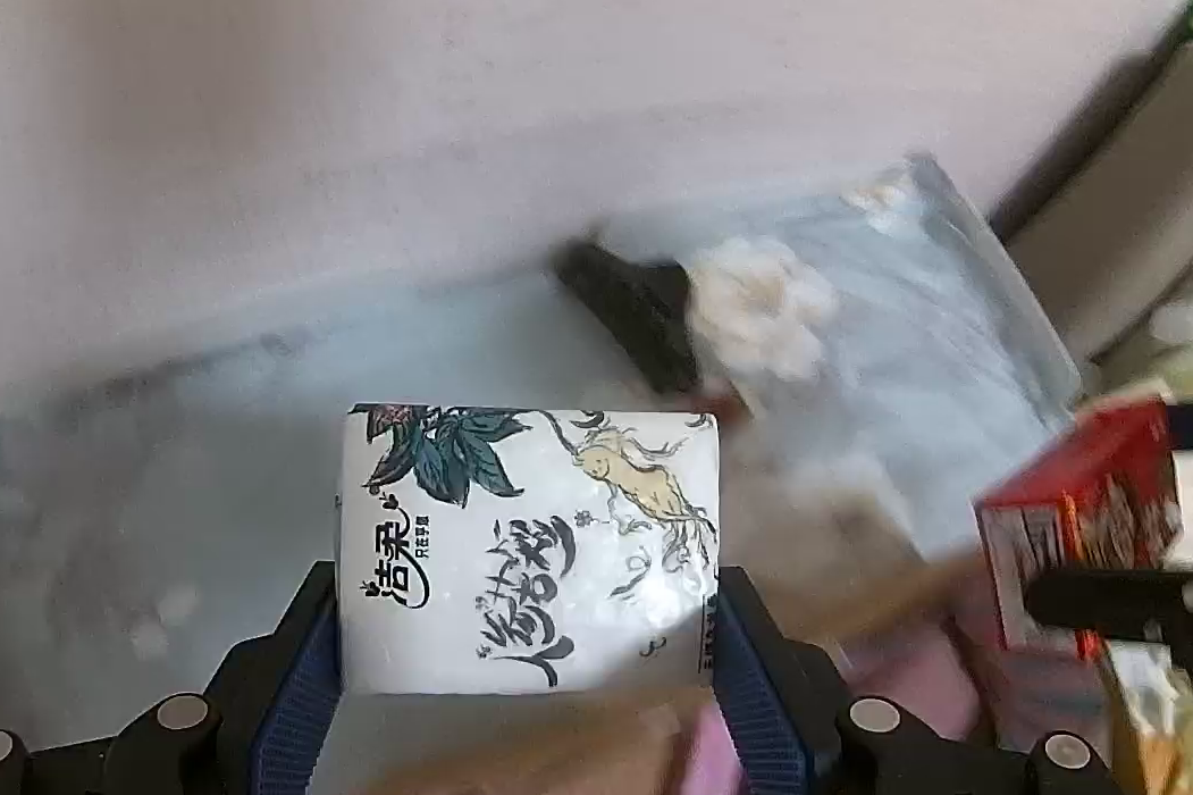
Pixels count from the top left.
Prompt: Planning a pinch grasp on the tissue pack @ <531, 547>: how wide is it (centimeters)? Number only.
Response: 6.1

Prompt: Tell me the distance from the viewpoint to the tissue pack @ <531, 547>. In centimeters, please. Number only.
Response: 10.8

